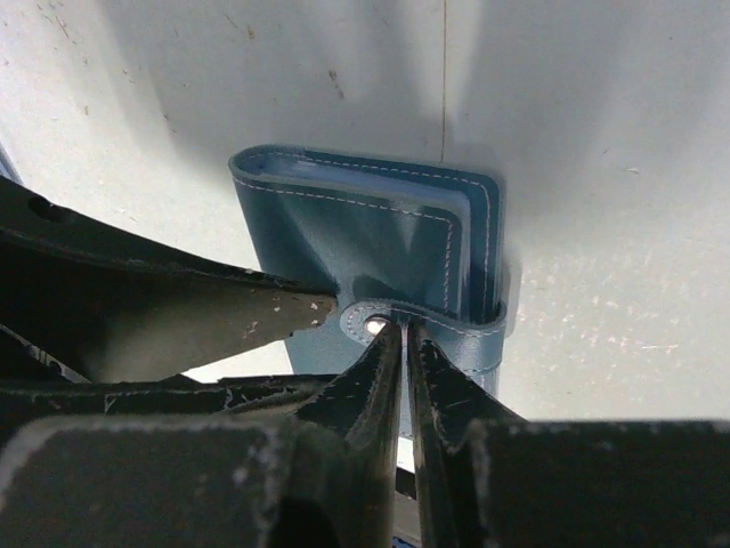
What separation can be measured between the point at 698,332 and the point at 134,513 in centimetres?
13.4

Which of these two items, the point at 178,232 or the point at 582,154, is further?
the point at 178,232

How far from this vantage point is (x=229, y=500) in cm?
3.2

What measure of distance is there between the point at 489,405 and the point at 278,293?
0.08m

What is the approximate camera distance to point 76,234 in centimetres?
12.1

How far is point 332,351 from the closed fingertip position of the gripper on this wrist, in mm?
38

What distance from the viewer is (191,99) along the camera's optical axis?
0.510 ft

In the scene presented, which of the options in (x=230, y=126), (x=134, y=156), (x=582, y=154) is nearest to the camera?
(x=582, y=154)

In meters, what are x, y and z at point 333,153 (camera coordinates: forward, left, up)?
(0.141, 0.009, 0.034)

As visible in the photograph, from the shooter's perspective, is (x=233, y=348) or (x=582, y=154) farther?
(x=233, y=348)

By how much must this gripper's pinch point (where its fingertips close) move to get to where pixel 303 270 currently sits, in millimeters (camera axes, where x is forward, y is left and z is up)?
(8, 31, 19)

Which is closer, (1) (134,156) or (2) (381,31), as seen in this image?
(2) (381,31)

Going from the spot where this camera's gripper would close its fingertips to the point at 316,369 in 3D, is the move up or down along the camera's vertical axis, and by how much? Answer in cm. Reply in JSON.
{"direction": "down", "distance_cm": 1.9}

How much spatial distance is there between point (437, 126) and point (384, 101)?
0.049 feet

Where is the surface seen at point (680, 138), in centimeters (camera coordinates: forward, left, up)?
(9.6, -6.5, 2.8)

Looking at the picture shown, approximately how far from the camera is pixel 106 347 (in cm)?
14.0

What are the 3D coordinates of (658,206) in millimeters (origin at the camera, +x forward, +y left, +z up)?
(106, -67, 15)

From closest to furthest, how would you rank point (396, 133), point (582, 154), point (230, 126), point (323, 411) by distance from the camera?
1. point (323, 411)
2. point (582, 154)
3. point (396, 133)
4. point (230, 126)

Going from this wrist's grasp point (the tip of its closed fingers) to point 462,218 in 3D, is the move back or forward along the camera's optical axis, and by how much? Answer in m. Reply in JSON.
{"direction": "back", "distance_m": 0.031}

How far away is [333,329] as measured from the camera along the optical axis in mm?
169

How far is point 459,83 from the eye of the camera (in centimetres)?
11.2

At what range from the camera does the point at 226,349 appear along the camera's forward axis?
15.8 cm

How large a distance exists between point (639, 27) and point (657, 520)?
0.09 metres

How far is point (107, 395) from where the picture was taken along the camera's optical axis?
10.0 cm

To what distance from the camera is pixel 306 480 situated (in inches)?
1.39

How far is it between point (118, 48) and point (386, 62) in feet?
0.30

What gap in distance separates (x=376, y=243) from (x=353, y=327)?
0.120ft
